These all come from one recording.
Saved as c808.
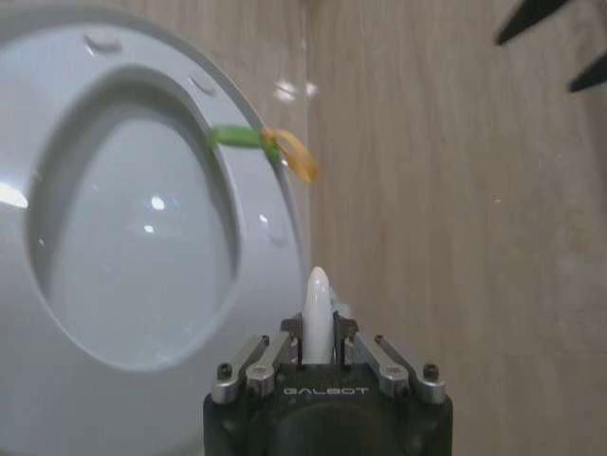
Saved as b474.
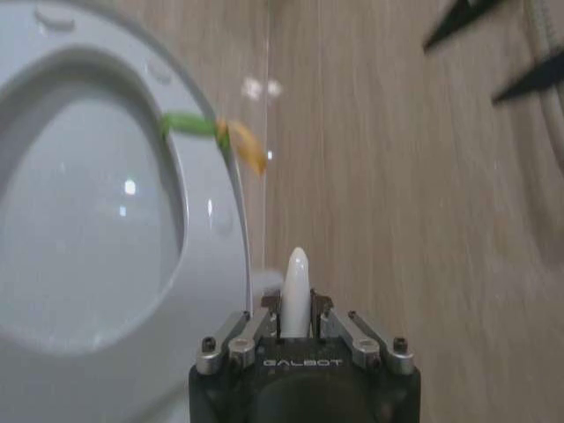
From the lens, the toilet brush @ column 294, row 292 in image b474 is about 19 centimetres away.
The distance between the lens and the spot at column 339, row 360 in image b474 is 12 centimetres.
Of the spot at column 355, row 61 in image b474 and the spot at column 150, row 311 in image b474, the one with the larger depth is the spot at column 355, row 61 in image b474.
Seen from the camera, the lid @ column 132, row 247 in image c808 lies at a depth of 37 centimetres.
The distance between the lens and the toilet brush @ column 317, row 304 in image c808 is 19 centimetres.
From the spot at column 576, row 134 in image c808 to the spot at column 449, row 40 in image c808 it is 28 centimetres.
